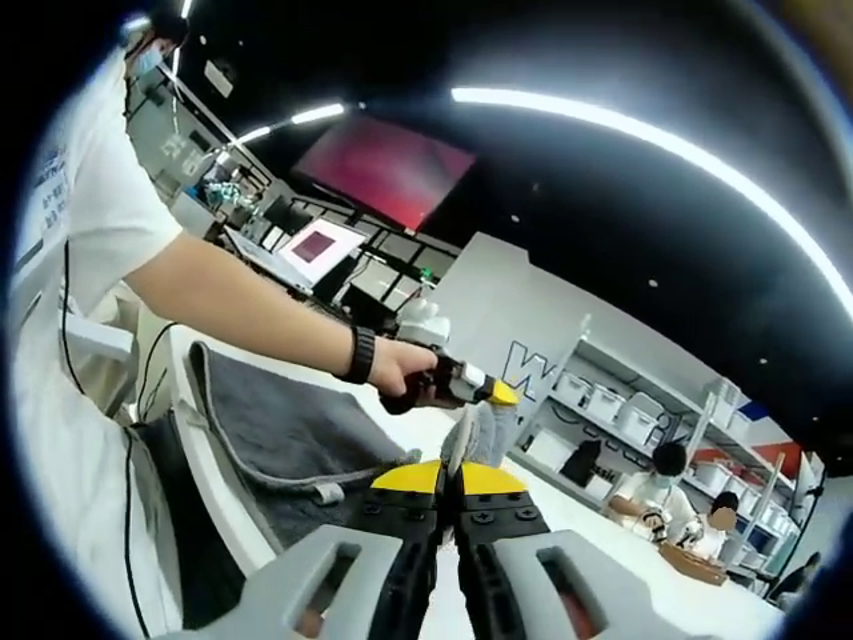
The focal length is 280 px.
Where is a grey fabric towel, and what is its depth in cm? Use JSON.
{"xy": [307, 450], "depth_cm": 26.0}
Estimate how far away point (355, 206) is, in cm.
76.9
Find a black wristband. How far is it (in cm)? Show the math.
Pixel: (363, 336)
Edges: (351, 381), (367, 329)
Span in the image = sqrt((367 - 351)^2 + (381 - 329)^2) = 54 px
True span: about 6.0 cm
Depth = focal length * true span / span in the image = 280 * 6.0 / 54 = 31.1 cm
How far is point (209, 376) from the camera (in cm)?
21.2
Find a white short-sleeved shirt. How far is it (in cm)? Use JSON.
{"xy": [635, 487], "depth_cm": 112.7}
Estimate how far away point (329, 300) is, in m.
2.822
